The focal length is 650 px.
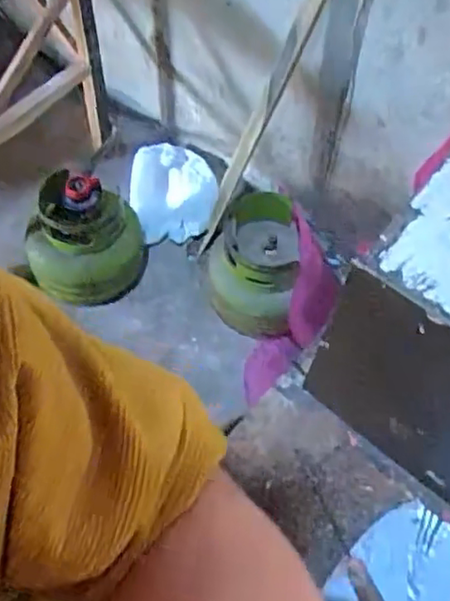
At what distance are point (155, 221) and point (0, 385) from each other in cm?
154.8

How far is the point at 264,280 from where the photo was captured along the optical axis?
1.365 metres

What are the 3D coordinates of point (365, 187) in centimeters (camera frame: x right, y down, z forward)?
(31.4, -25.3, 144.5)

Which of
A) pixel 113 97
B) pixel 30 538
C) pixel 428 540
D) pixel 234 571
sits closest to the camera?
pixel 30 538

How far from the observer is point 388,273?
0.423m

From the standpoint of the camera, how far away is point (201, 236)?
1.655 metres

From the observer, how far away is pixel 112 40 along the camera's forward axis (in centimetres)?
162.5

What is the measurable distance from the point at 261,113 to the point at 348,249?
0.388 metres

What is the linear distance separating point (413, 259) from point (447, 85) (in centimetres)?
81.3

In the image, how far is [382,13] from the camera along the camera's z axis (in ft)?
3.573

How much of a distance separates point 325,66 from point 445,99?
0.859 feet

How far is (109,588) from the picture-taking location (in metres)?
0.245

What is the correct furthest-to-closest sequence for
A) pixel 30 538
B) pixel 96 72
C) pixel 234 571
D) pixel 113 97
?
pixel 113 97 > pixel 96 72 > pixel 234 571 > pixel 30 538

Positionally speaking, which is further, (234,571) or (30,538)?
(234,571)

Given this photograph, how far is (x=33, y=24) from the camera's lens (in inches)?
61.64

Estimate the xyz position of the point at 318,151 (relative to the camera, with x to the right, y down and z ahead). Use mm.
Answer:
(211, -336, 1446)

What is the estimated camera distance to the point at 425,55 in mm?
1081

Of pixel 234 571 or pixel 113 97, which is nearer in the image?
pixel 234 571

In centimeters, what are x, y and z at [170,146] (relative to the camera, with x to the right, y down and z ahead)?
(-14.8, -42.0, 173.4)

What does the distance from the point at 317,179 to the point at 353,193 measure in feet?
0.294

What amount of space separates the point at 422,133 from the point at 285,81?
1.039 ft

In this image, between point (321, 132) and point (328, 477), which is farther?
point (321, 132)

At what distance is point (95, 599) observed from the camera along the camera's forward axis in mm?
245
